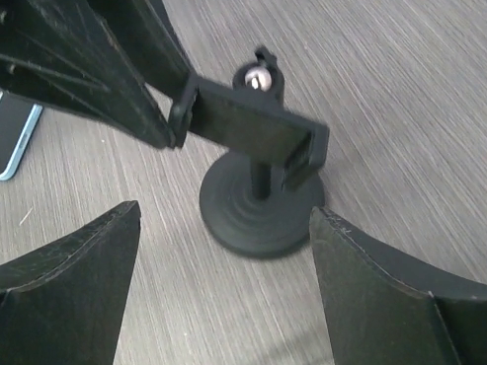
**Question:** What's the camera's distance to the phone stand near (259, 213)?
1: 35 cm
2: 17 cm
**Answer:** 1

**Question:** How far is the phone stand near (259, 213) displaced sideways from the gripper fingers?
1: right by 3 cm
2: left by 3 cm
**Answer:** 1

